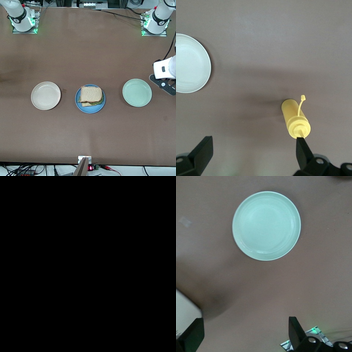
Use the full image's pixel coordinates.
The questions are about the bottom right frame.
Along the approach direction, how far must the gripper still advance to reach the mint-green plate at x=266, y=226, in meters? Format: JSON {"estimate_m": 0.281}
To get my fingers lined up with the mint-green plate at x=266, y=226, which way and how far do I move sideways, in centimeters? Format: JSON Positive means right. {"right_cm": 3.9}
